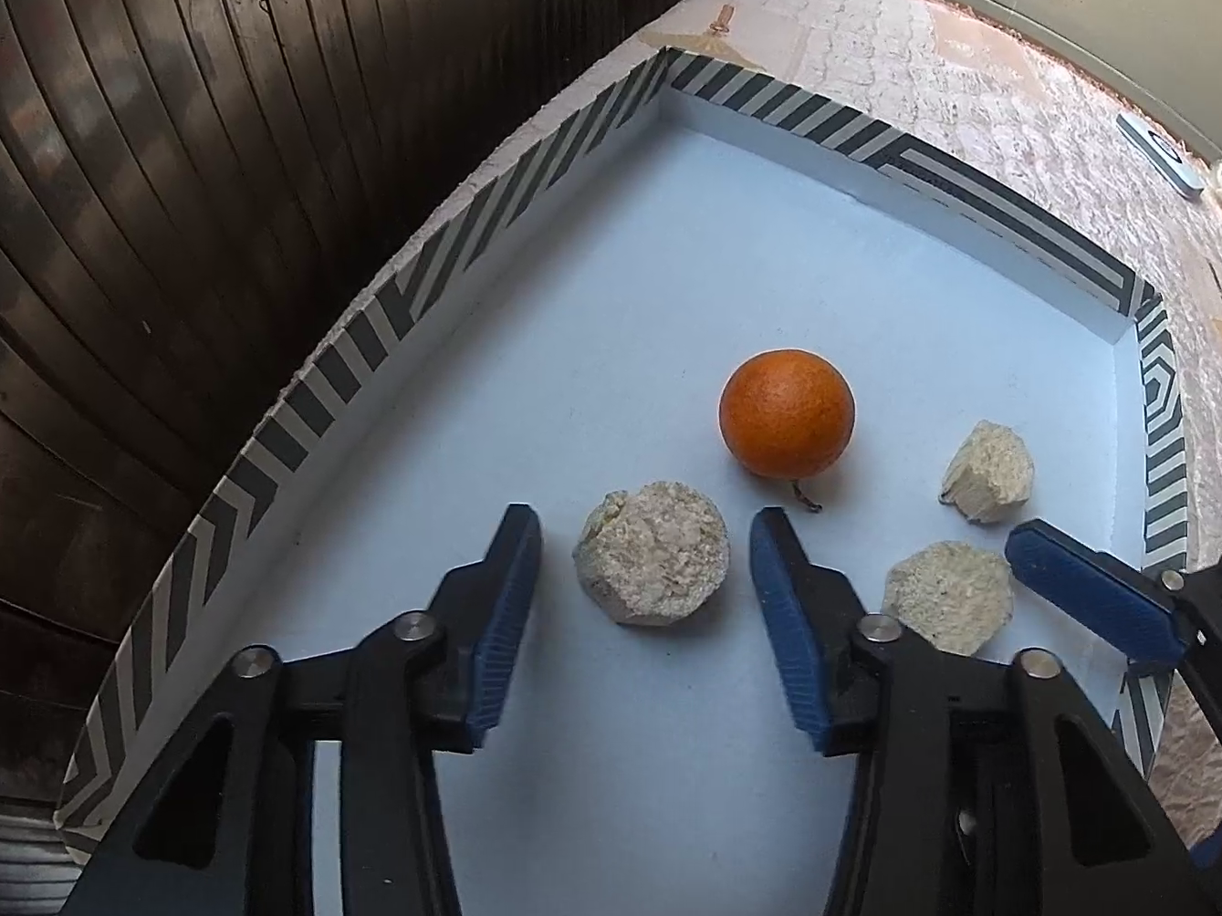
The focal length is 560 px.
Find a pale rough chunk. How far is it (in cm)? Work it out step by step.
Pixel: (652, 552)
Edge pixels: (577, 573), (728, 537)
Span in the image = √((728 − 577)² + (573 − 537)²) = 155 px
Real span ≈ 3.3 cm
Depth = focal length × real span ÷ span in the image = 560 × 3.3 ÷ 155 = 11.9 cm
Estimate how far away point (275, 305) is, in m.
0.252
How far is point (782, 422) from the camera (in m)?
0.120
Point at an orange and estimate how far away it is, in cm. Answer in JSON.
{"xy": [784, 408], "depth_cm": 12.0}
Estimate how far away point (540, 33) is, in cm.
38.6
